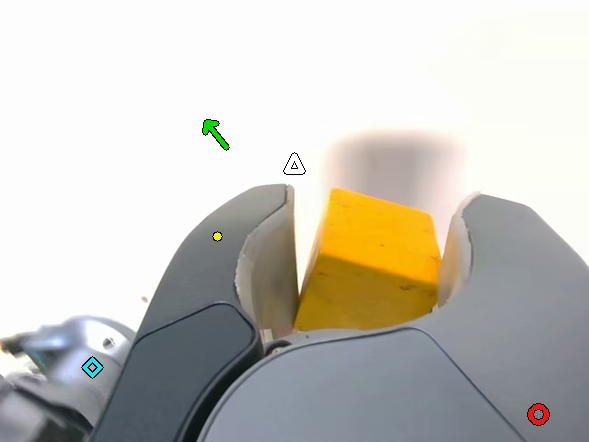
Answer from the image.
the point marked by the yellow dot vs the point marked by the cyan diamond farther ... The point marked by the cyan diamond
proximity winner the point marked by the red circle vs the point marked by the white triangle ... The point marked by the red circle
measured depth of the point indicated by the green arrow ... 9.5 inches
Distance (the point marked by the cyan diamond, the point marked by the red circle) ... 14.8 inches
